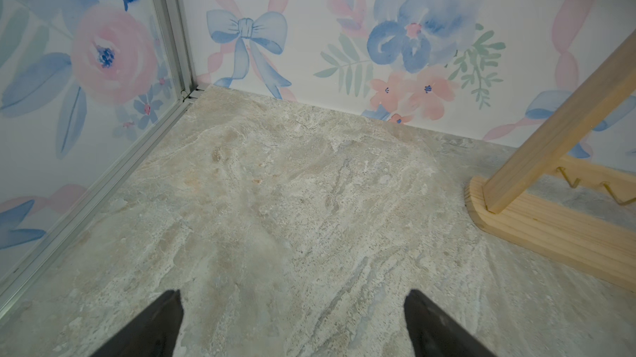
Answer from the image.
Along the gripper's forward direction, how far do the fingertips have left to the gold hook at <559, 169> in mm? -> 163 mm
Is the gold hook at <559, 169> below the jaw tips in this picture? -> No
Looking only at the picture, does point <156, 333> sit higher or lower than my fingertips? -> Lower
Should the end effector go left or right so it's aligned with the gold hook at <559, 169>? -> Right
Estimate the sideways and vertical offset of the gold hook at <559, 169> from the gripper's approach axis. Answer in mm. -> Right 288 mm / down 30 mm
